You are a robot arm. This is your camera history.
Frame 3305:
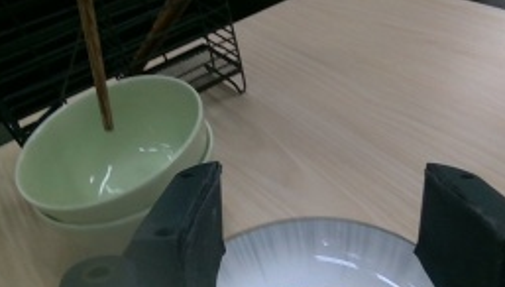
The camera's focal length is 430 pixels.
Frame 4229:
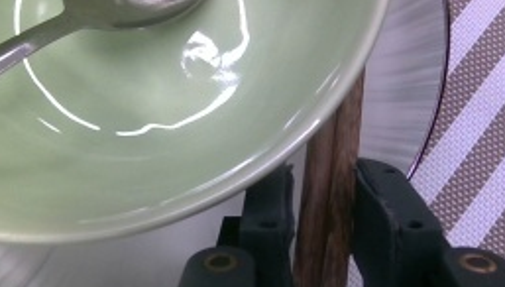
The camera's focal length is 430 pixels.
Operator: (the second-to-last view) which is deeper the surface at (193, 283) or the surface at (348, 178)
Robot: The surface at (348, 178)
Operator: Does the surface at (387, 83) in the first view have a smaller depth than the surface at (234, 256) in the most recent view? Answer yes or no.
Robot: No
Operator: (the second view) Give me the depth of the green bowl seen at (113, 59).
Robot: Approximately 0.132 metres
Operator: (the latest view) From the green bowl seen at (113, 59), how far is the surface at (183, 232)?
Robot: Approximately 0.056 metres
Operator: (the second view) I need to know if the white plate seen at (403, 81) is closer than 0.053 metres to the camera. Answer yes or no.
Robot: No
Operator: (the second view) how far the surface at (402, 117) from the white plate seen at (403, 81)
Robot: Approximately 0.012 metres
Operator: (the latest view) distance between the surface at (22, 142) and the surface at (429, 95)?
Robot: Approximately 0.111 metres
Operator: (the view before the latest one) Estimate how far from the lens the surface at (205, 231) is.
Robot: Approximately 0.085 metres
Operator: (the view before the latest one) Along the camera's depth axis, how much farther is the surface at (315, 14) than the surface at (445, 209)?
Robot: Approximately 0.484 metres
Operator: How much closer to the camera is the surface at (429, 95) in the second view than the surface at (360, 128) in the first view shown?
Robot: 0.246 metres
